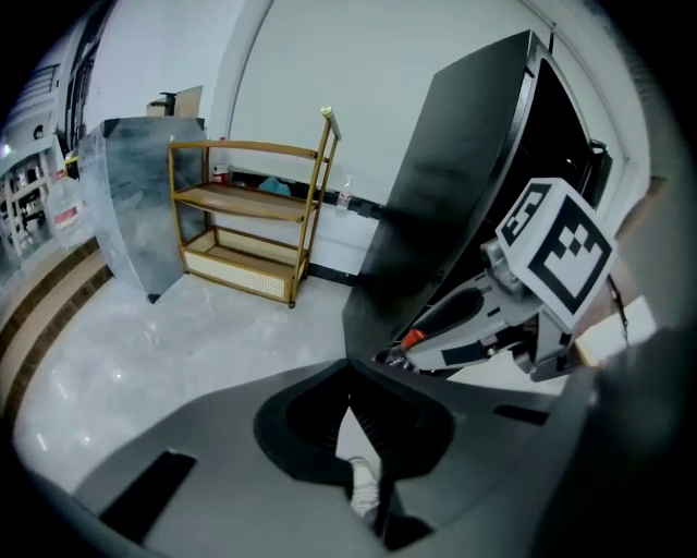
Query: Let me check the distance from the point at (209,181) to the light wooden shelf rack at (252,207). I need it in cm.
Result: 54.3
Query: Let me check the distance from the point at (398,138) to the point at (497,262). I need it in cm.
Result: 100.6
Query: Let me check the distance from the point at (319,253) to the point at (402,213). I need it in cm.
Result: 62.2
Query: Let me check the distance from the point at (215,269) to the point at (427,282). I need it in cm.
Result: 93.4
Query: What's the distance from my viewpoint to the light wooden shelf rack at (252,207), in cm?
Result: 55.4
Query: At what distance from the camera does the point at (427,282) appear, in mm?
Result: 316
